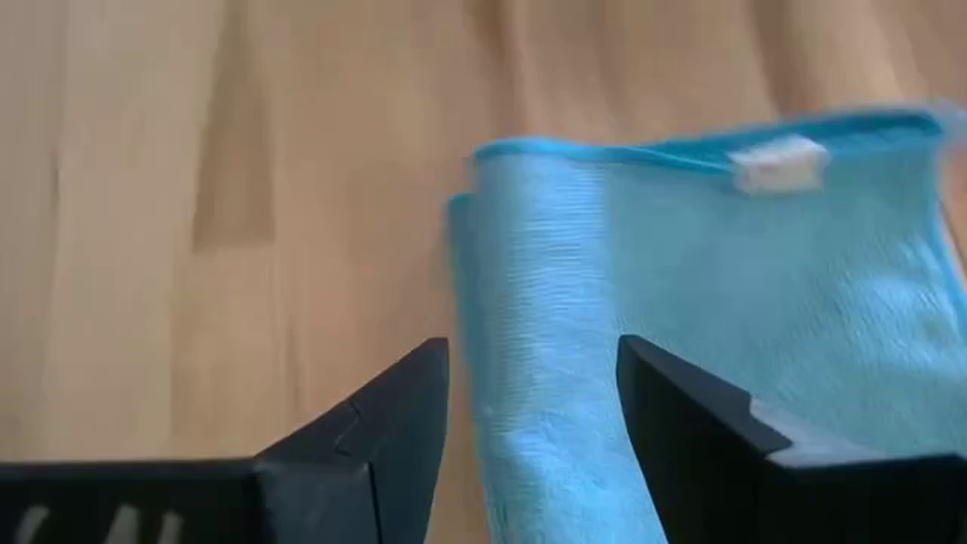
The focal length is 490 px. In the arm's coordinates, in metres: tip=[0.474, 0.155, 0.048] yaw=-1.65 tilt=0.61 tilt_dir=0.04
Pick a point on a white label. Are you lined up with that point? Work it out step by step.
White label: at (780, 165)
Where the gripper would land if it went straight down: (533, 369)
Error right in the image ≈ 0.088 m
Error up in the image ≈ 0.069 m
Image right, in the arm's axes = (cos(yaw), sin(yaw)) = (cos(-1.65), sin(-1.65)) = (-0.079, -0.997)
Image up, in the arm's axes = (-sin(yaw), cos(yaw)) = (0.997, -0.079)
Move = error right × image right + error up × image up = 0.088 × (-0.079, -0.997) + 0.069 × (0.997, -0.079) = (0.062, -0.093) m
New position = tip + move = (0.474, 0.155) + (0.062, -0.093) = (0.536, 0.062) m
Length of the move = √(0.062² + (-0.093)²) = 0.112 m
Lined up (within 0.02 m)? 0.112 ≥ 0.02, so no
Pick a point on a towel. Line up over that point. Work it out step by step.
Towel: at (790, 286)
Where the gripper would land if it went straight down: (533, 369)
Error right in the image ≈ 0.085 m
Error up in the image ≈ 0.027 m
Image right, in the arm's axes = (cos(yaw), sin(yaw)) = (cos(-1.65), sin(-1.65)) = (-0.079, -0.997)
Image up, in the arm's axes = (-sin(yaw), cos(yaw)) = (0.997, -0.079)
Move = error right × image right + error up × image up = 0.085 × (-0.079, -0.997) + 0.027 × (0.997, -0.079) = (0.020, -0.087) m
New position = tip + move = (0.474, 0.155) + (0.020, -0.087) = (0.494, 0.068) m
Length of the move = √(0.020² + (-0.087)²) = 0.089 m
Already lined up (within 0.02 m)? 0.089 ≥ 0.02, so no
